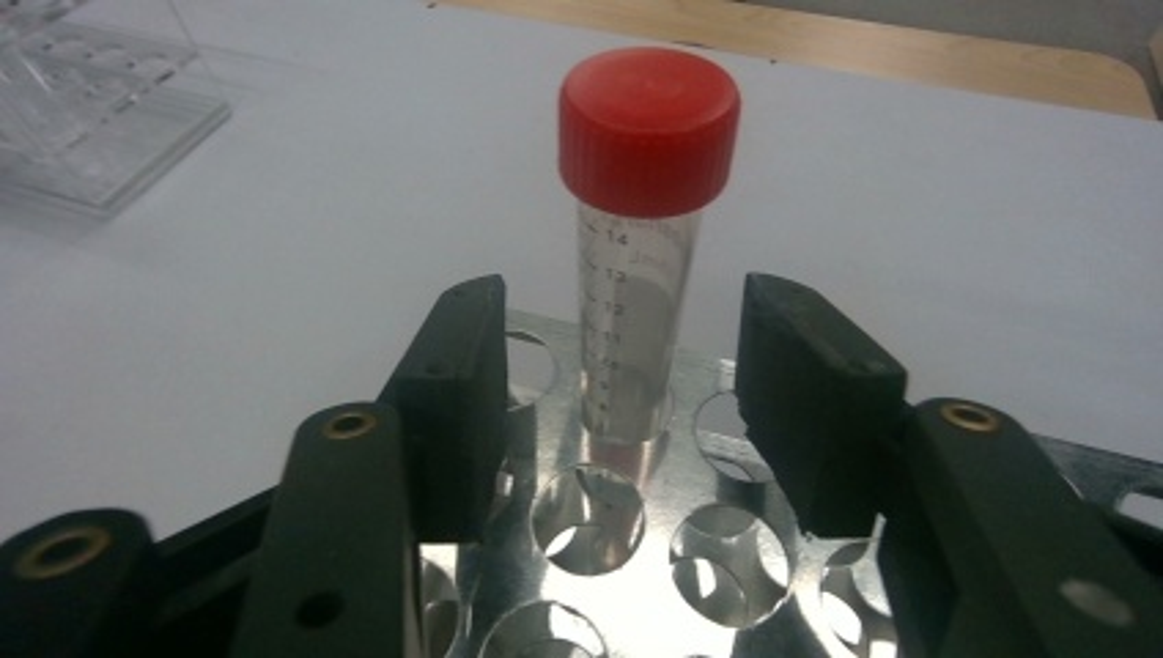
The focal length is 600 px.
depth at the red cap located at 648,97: 0.066 meters
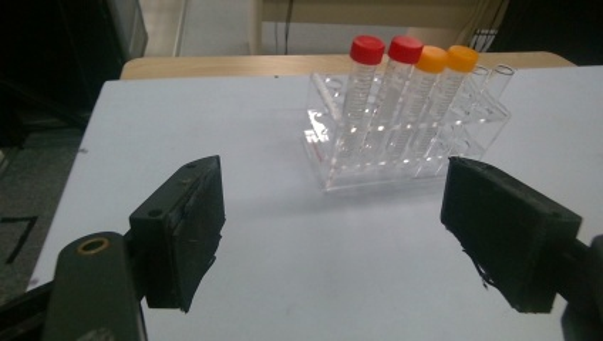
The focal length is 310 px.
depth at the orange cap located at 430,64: 0.205 meters
